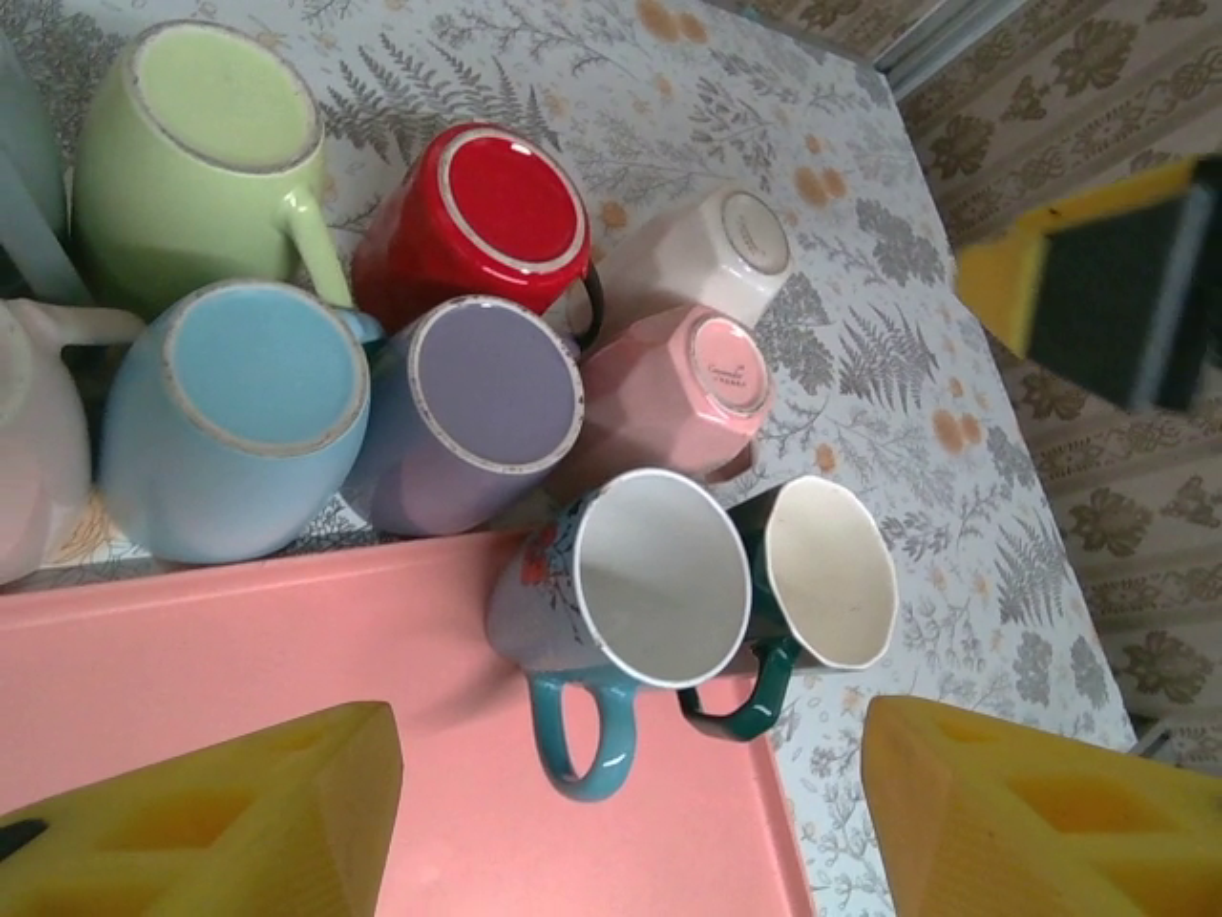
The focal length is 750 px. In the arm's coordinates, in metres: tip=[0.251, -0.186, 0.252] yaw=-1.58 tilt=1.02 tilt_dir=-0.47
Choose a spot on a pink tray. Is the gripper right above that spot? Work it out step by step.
Pink tray: at (134, 673)
Spot straight below the gripper: (258, 771)
Error right in the image ~ -0.046 m
Error up in the image ~ 0.032 m
Image right, in the arm's axes = (cos(yaw), sin(yaw)) = (cos(-1.58), sin(-1.58)) = (-0.009, -1.000)
Image up, in the arm's axes = (-sin(yaw), cos(yaw)) = (1.000, -0.009)
Move = error right * image right + error up * image up = -0.046 * (-0.009, -1.000) + 0.032 * (1.000, -0.009) = (0.032, 0.046) m
New position = tip + move = (0.251, -0.186) + (0.032, 0.046) = (0.283, -0.140) m
Length of the move = sqrt(0.032**2 + 0.046**2) = 0.056 m
Lined up (within 0.02 m)? 0.056 >= 0.02, so no
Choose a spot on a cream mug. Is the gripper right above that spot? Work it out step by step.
Cream mug: at (44, 444)
Spot straight below the gripper: (258, 771)
Error right in the image ~ -0.083 m
Error up in the image ~ 0.077 m
Image right, in the arm's axes = (cos(yaw), sin(yaw)) = (cos(-1.58), sin(-1.58)) = (-0.009, -1.000)
Image up, in the arm's axes = (-sin(yaw), cos(yaw)) = (1.000, -0.009)
Move = error right * image right + error up * image up = -0.083 * (-0.009, -1.000) + 0.077 * (1.000, -0.009) = (0.078, 0.082) m
New position = tip + move = (0.251, -0.186) + (0.078, 0.082) = (0.329, -0.104) m
Length of the move = sqrt(0.078**2 + 0.082**2) = 0.113 m
Lined up (within 0.02 m)? 0.113 >= 0.02, so no
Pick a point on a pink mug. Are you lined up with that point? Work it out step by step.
Pink mug: at (680, 386)
Spot straight below the gripper: (258, 771)
Error right in the image ~ 0.118 m
Error up in the image ~ 0.146 m
Image right, in the arm's axes = (cos(yaw), sin(yaw)) = (cos(-1.58), sin(-1.58)) = (-0.009, -1.000)
Image up, in the arm's axes = (-sin(yaw), cos(yaw)) = (1.000, -0.009)
Move = error right * image right + error up * image up = 0.118 * (-0.009, -1.000) + 0.146 * (1.000, -0.009) = (0.145, -0.119) m
New position = tip + move = (0.251, -0.186) + (0.145, -0.119) = (0.396, -0.305) m
Length of the move = sqrt(0.145**2 + (-0.119)**2) = 0.188 m
Lined up (within 0.02 m)? 0.188 >= 0.02, so no
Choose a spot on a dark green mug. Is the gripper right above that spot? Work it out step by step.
Dark green mug: at (825, 600)
Spot straight below the gripper: (258, 771)
Error right in the image ~ 0.221 m
Error up in the image ~ 0.074 m
Image right, in the arm's axes = (cos(yaw), sin(yaw)) = (cos(-1.58), sin(-1.58)) = (-0.009, -1.000)
Image up, in the arm's axes = (-sin(yaw), cos(yaw)) = (1.000, -0.009)
Move = error right * image right + error up * image up = 0.221 * (-0.009, -1.000) + 0.074 * (1.000, -0.009) = (0.072, -0.222) m
New position = tip + move = (0.251, -0.186) + (0.072, -0.222) = (0.323, -0.408) m
Length of the move = sqrt(0.072**2 + (-0.222)**2) = 0.233 m
Lined up (within 0.02 m)? 0.233 >= 0.02, so no
